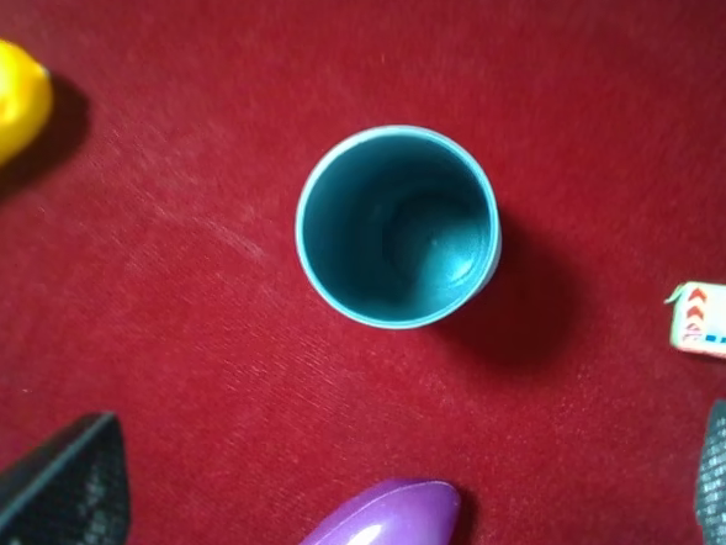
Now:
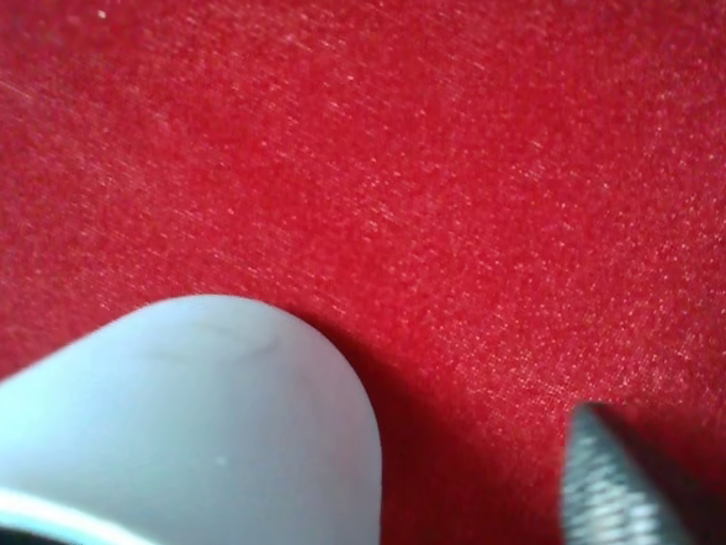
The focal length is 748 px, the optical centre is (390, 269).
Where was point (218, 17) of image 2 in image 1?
[434, 58]
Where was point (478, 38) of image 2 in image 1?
[551, 66]
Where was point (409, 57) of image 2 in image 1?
[519, 74]
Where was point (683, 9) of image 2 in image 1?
[644, 53]
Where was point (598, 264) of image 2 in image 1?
[605, 167]
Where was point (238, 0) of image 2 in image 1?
[443, 50]
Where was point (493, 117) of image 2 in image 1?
[557, 101]
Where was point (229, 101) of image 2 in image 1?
[437, 94]
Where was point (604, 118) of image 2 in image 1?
[608, 101]
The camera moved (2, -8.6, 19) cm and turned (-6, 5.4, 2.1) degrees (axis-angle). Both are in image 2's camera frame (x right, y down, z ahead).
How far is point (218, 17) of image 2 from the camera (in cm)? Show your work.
Match in image 1: (434, 58)
Lens distortion: small
Without the rotation = (434, 58) rotated by (6, -5.4, -2.1) degrees = (354, -30)
Disparity in x = 354 - 218 = 136 px
Pixels from centre = 354 - 390 = -36 px
Depth = (focal length * move right - pixels from centre * move ahead) / disparity = (748 * 2 - (-36) * 19) / 136 = (1496 - (-684)) / 136 = 2180 / 136 = 16.0 cm
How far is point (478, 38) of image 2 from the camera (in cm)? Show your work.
Match in image 1: (551, 66)
Lens distortion: small
Without the rotation = (551, 66) rotated by (6, -5.4, -2.1) degrees = (474, -22)
Disparity in y = -22 - 38 = -60 px
Pixels from centre = -22 - 269 = -291 px
Depth = (focal length * move down - pixels from centre * move ahead) / disparity = (748 * (-8.6) - (-291) * 19) / (-60) = (-6432.8 - (-5529)) / (-60) = -903.8 / (-60) = 15.1 cm
